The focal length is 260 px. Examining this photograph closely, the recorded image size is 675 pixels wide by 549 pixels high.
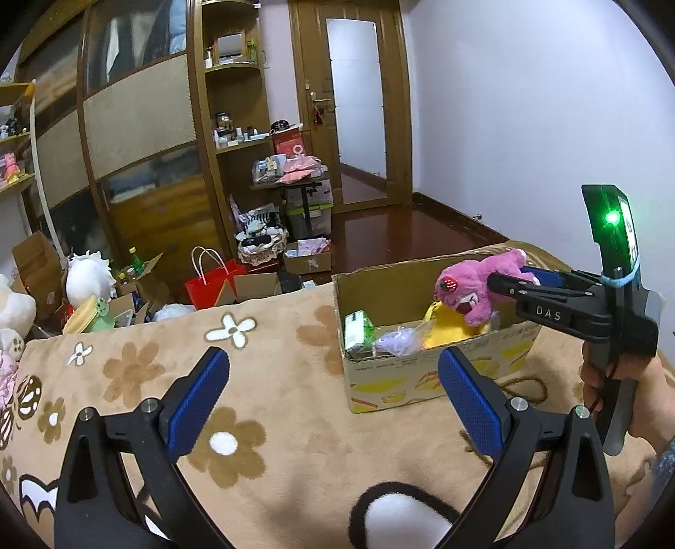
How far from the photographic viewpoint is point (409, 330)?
24.2cm

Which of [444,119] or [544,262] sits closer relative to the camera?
[544,262]

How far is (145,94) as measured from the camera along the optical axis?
76.1 centimetres

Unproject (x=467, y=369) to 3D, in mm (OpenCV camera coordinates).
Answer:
(51, 36, 86)

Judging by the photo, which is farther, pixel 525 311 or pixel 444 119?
pixel 444 119

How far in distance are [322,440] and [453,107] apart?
6.442 feet

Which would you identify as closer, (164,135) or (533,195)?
(164,135)

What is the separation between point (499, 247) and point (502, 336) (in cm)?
43.6

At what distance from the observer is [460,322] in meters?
0.268

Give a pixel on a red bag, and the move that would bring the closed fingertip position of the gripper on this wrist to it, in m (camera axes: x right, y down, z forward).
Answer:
[211, 287], offset (-0.424, 0.005, 0.702)

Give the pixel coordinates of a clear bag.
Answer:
(397, 342)

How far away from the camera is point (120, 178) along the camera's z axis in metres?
0.985

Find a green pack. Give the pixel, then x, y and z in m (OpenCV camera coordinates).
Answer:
(359, 334), at (0.028, 0.064, 0.284)

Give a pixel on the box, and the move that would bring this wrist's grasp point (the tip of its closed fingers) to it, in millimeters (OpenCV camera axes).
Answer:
[388, 380], offset (55, 69, 111)

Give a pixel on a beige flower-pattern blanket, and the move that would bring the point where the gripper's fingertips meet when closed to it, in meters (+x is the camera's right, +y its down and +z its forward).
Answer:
(262, 346), offset (-0.112, 0.075, 0.256)

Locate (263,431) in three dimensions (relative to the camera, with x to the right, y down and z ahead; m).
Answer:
(-0.085, 0.187, 0.266)

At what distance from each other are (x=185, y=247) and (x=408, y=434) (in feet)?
4.678

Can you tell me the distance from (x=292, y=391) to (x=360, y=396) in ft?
0.342

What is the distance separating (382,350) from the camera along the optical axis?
24.5 centimetres

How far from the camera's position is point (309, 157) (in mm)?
1104

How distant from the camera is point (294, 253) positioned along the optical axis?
1313 millimetres

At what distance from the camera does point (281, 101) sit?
148.7 cm

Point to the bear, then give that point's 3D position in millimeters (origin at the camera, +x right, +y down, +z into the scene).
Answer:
[477,287], at (145, 12, 236)
